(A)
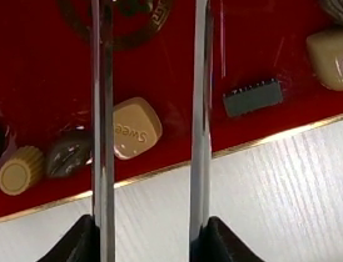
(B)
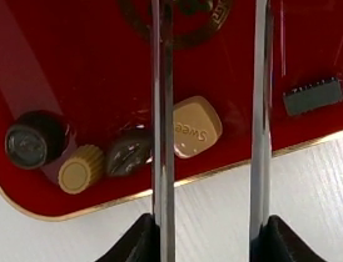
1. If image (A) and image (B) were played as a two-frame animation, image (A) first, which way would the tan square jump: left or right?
right
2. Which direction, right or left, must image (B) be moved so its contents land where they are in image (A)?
left
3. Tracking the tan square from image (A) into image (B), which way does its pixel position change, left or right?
right
